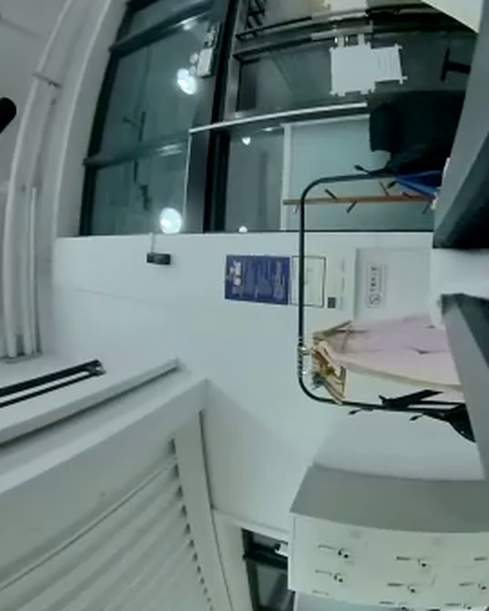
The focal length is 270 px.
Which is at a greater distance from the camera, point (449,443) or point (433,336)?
Point (449,443)
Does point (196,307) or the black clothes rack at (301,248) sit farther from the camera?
Point (196,307)
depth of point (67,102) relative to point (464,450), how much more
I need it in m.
1.41 meters
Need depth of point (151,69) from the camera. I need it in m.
2.63 meters
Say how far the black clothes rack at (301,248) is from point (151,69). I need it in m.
3.29 meters
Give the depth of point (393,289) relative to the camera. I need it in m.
1.43 meters
